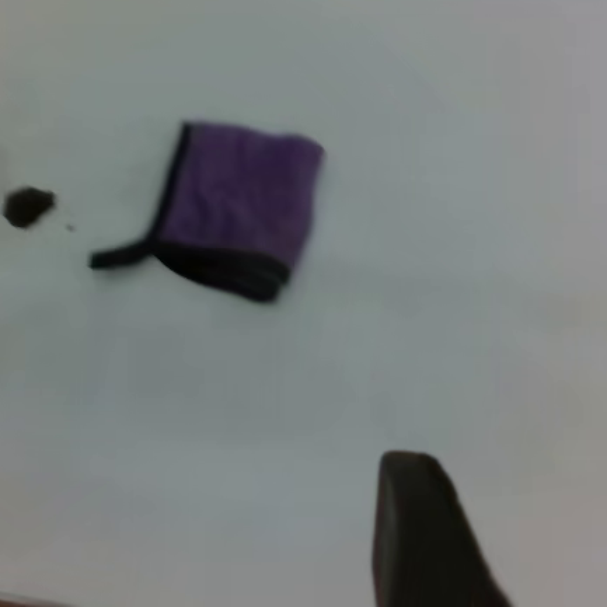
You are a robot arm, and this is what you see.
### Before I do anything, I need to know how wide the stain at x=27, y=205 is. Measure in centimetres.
3.6 cm

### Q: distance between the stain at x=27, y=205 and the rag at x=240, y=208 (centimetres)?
15.8 cm

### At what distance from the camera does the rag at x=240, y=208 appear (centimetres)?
58.6 cm

